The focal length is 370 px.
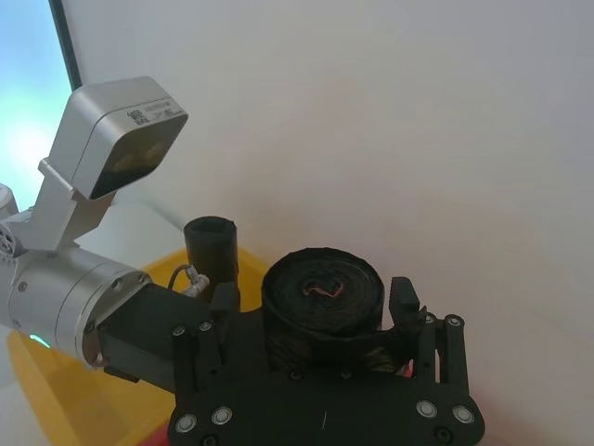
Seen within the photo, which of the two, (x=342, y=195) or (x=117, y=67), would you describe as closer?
(x=342, y=195)

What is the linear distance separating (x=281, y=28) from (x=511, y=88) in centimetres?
20.9

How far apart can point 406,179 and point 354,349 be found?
0.207 meters

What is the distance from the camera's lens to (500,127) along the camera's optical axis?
23.3 cm

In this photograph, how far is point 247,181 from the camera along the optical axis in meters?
0.458

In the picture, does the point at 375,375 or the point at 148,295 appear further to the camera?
the point at 148,295

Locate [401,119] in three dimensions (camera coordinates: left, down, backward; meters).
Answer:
(-0.079, -0.080, -0.281)

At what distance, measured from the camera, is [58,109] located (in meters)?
0.655

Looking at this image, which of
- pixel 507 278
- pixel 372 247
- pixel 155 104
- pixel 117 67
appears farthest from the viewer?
pixel 117 67

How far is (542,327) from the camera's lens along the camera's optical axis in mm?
256

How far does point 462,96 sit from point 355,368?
205 mm

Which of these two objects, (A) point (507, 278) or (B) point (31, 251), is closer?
(B) point (31, 251)

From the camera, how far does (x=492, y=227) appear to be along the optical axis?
25.8cm

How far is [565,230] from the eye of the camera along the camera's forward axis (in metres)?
0.224

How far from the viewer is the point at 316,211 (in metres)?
0.390

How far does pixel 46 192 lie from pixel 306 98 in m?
0.233

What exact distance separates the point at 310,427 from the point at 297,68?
0.311 m

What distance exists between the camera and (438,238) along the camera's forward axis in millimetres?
293

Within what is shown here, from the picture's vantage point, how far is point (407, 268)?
327 millimetres

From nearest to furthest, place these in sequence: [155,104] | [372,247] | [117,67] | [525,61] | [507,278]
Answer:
[155,104] < [525,61] < [507,278] < [372,247] < [117,67]

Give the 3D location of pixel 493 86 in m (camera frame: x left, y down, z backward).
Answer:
(-0.123, -0.086, -0.229)

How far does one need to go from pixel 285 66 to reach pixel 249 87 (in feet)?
0.201

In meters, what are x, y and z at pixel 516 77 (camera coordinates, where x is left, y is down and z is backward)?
(-0.132, -0.088, -0.218)
